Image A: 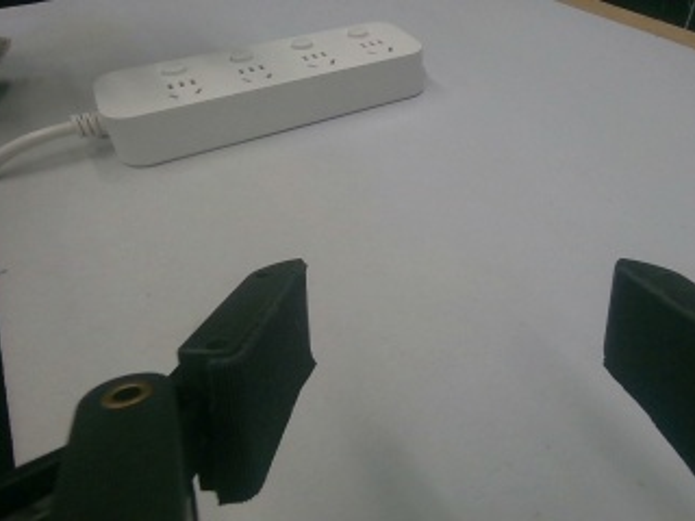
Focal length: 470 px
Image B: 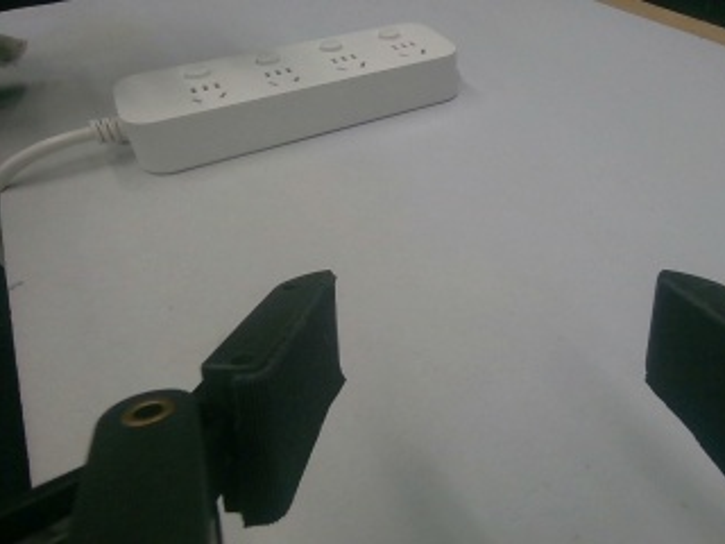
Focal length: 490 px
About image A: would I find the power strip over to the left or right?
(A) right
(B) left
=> B
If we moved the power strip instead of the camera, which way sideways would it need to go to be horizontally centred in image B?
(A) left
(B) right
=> B
